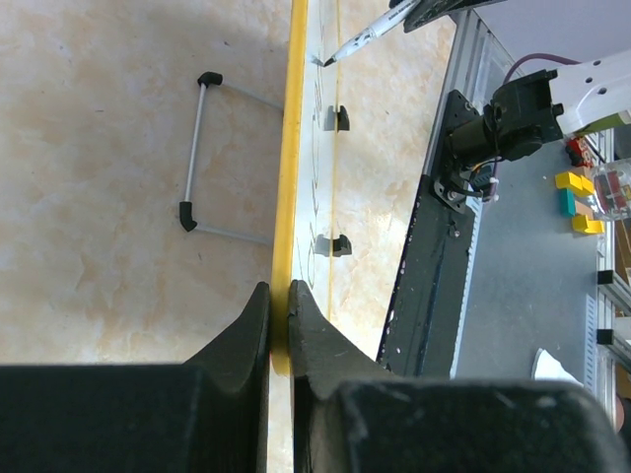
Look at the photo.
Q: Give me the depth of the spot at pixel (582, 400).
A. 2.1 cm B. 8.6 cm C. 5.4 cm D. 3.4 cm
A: D.
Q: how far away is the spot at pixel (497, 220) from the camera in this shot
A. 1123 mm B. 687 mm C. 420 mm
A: B.
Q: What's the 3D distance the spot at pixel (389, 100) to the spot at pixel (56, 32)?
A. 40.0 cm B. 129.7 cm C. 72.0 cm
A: A.
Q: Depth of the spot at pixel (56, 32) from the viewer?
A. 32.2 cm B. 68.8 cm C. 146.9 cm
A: A.
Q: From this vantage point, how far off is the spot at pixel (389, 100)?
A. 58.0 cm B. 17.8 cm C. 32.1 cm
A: A.
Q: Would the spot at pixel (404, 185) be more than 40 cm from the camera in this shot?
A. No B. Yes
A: B.
